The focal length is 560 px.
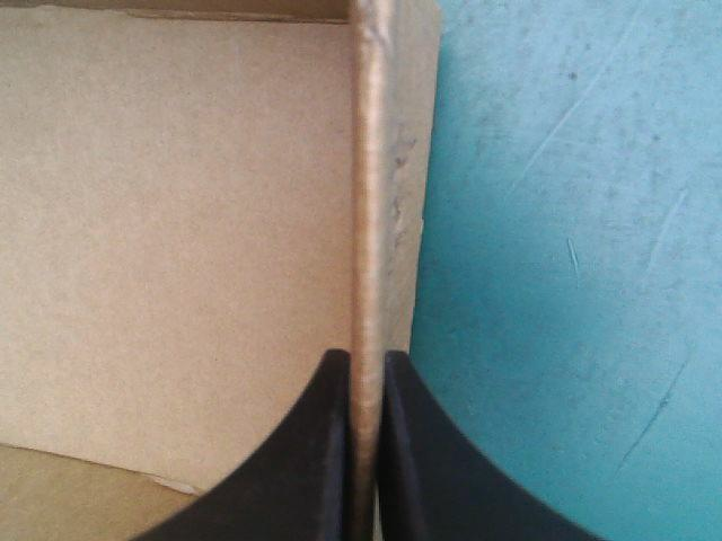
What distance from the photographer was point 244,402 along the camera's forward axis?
0.208m

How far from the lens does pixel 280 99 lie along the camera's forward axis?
187mm

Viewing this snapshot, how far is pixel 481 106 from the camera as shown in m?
0.184

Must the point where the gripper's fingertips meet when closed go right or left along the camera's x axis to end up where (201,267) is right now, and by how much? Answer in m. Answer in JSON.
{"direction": "left", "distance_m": 0.059}

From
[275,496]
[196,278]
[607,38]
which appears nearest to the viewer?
[275,496]

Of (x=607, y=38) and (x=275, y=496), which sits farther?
(x=607, y=38)

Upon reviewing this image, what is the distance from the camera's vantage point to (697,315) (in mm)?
175

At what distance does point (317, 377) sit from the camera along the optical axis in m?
0.104

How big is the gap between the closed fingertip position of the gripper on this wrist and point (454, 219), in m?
0.084

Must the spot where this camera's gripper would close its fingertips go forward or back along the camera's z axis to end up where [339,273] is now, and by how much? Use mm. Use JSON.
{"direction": "forward", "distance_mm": 70}

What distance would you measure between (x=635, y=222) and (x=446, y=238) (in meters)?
0.059

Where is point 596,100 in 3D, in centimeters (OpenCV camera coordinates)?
(7.4, -4.5, 17.5)

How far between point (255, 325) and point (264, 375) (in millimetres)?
19

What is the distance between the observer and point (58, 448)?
227 mm

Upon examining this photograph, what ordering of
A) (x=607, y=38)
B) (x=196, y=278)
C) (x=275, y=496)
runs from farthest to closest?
1. (x=196, y=278)
2. (x=607, y=38)
3. (x=275, y=496)

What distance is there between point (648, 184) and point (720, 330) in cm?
5.0

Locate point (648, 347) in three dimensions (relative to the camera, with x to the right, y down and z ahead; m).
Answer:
(0.092, 0.033, 0.179)

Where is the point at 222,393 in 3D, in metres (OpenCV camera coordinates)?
(-0.051, 0.056, 0.209)

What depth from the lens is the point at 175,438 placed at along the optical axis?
0.215 m

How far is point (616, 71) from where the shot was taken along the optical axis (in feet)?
0.568

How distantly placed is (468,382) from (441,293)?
0.032 m

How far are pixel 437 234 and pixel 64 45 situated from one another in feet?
0.492

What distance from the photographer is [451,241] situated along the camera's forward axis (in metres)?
0.190

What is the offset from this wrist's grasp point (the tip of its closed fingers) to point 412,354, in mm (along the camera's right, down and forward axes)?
(17, 7, 75)

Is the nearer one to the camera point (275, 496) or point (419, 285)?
point (275, 496)

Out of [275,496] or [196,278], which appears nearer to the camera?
[275,496]

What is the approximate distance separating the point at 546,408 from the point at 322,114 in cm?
12.4
